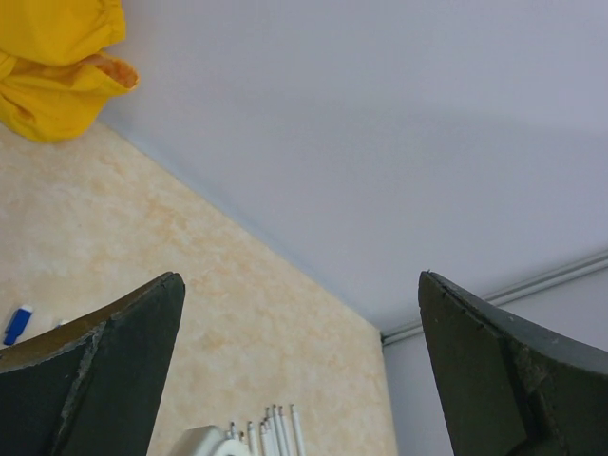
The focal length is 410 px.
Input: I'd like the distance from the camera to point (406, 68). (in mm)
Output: It's 582 mm away.
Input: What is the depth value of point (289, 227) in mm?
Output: Maybe 810 mm.
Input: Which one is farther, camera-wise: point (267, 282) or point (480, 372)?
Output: It would be point (267, 282).
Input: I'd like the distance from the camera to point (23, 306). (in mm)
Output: Its depth is about 402 mm.
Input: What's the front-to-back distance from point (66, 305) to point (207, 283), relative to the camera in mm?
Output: That's about 193 mm.
